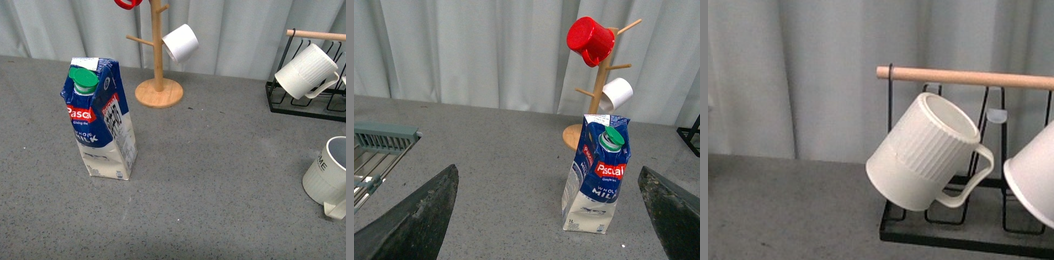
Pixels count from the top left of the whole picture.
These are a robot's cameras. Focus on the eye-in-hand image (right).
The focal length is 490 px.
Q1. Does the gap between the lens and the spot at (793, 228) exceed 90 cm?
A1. no

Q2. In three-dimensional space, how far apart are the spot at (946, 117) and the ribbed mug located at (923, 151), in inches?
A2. 1.7 in

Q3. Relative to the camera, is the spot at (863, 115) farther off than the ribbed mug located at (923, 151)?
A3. yes

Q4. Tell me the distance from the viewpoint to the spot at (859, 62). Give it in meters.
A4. 0.624 m

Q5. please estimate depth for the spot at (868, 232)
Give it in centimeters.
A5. 55.5 cm

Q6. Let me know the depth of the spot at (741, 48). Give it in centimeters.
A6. 62.6 cm

